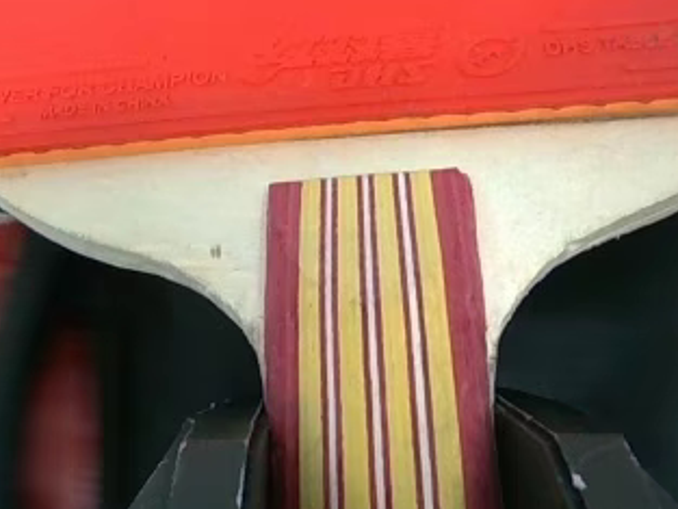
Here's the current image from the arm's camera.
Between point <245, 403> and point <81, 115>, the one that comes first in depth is point <245, 403>.
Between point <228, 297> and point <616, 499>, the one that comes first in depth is point <616, 499>.
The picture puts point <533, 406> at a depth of 87 millimetres.
